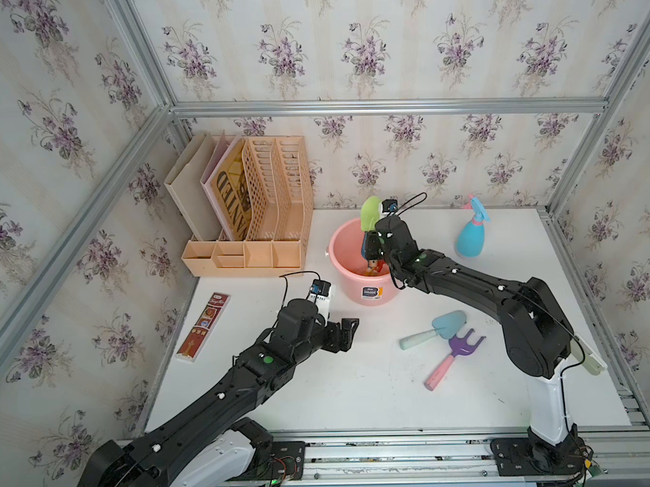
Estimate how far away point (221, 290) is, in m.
1.03
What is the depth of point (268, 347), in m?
0.63
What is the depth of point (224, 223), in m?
0.96
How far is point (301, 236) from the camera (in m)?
1.15
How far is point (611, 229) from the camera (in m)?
1.01
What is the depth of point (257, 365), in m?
0.58
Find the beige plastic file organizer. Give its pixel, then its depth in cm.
(277, 194), 107.9 cm
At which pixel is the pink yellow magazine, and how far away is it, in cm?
(225, 181), 94.0 cm
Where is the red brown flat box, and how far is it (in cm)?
(212, 311), 95.8 cm
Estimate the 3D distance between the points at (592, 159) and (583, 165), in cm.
3.5
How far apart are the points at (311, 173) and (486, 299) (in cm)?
78.5
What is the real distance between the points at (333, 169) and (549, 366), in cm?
86.4
